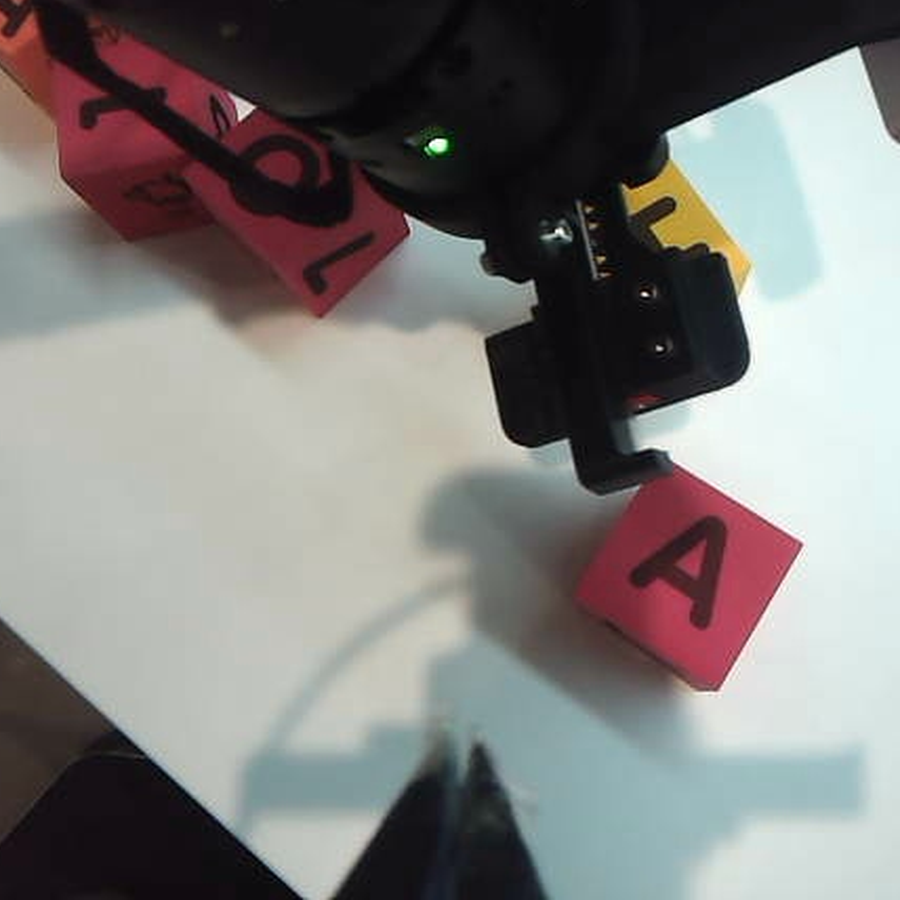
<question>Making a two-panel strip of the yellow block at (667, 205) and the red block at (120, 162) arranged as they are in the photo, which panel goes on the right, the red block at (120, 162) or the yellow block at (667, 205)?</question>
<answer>The yellow block</answer>
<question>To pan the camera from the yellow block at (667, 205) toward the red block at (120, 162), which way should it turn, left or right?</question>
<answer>Left</answer>
